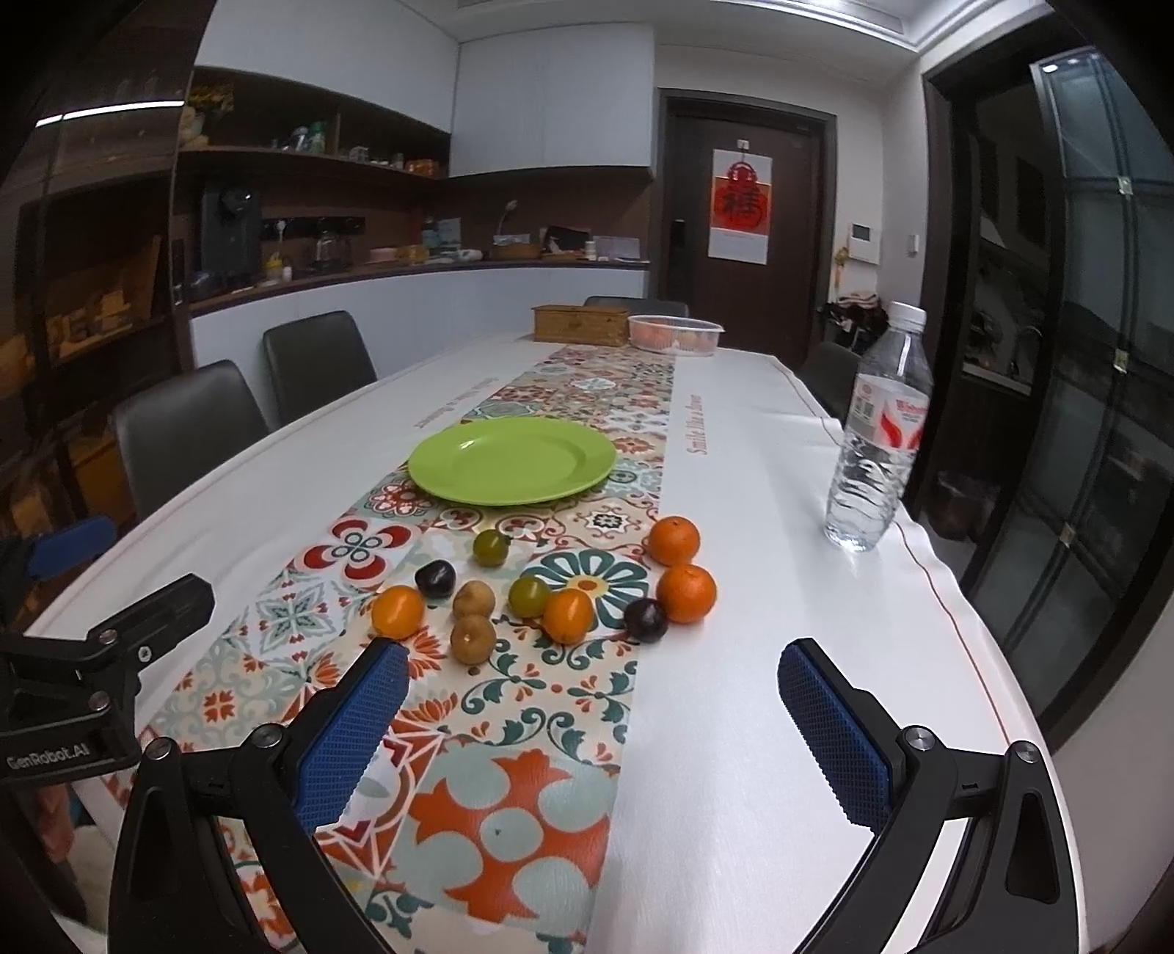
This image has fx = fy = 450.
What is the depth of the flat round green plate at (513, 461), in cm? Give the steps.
Physical span ≈ 21.6 cm
Edge pixels: (407, 469), (617, 452)
Span in pixels = sqrt((617 - 407)^2 + (469 - 452)^2) = 211 px
Depth = focal length * physical span / span in pixels = 450 * 21.6 / 211 = 46.1 cm
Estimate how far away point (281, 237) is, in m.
1.19
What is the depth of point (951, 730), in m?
0.19
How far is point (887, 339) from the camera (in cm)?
29.6
